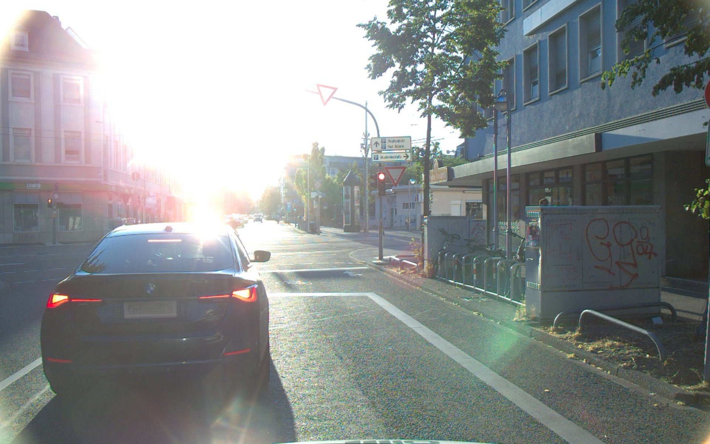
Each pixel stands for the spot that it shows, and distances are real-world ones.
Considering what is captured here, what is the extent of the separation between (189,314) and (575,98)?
15.1 m

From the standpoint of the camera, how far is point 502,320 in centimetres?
926

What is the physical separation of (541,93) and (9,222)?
33.7 m

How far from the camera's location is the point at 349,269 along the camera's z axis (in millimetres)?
18312

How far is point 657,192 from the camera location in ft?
45.3

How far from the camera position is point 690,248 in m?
13.5

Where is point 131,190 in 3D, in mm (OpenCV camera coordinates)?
(-18191, -2082, 47409)

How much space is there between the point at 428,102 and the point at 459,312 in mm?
7494

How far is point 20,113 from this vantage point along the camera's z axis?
38.0 metres

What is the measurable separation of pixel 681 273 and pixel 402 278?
21.5ft

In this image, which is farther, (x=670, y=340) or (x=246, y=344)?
(x=670, y=340)

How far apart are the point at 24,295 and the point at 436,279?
30.5 ft

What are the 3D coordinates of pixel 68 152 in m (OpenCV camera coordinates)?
(-22.53, -4.82, 46.09)

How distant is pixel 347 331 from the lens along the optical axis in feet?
26.8

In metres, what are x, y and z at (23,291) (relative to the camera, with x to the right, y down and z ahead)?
(-7.98, 1.63, 14.10)

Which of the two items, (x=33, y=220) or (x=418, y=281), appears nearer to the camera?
(x=418, y=281)

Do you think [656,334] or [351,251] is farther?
[351,251]

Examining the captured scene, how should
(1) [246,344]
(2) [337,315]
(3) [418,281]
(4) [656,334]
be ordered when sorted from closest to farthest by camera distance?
1. (1) [246,344]
2. (4) [656,334]
3. (2) [337,315]
4. (3) [418,281]

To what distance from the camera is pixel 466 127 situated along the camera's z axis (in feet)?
58.5

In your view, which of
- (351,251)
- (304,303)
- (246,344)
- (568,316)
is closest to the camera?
(246,344)

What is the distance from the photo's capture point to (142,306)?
4409 mm

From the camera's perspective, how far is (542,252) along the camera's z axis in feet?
29.1

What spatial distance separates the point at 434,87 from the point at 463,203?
146ft
